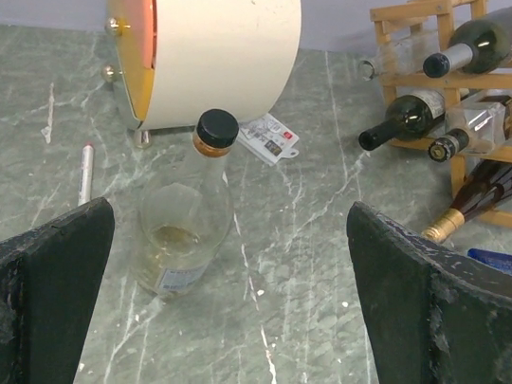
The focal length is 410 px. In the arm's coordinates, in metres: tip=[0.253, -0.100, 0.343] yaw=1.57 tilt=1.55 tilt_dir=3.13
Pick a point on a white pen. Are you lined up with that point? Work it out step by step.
White pen: at (85, 170)
Spot straight below the gripper: (132, 375)
Gap right in the image: about -0.096 m
Gap up in the image: about 0.222 m
Image right, in the arm's axes = (cos(yaw), sin(yaw)) = (cos(1.57), sin(1.57)) = (0.001, 1.000)
Image up, in the arm's axes = (-sin(yaw), cos(yaw)) = (-1.000, 0.001)
Move = gap right * image right + gap up * image up = -0.096 * (0.001, 1.000) + 0.222 * (-1.000, 0.001) = (-0.222, -0.096) m
Goal = tip + move = (0.253, -0.100) + (-0.222, -0.096) = (0.031, -0.196) m
Length of the move = sqrt((-0.222)^2 + (-0.096)^2) = 0.242 m
Lined up (within 0.02 m)? 0.242 >= 0.02, so no
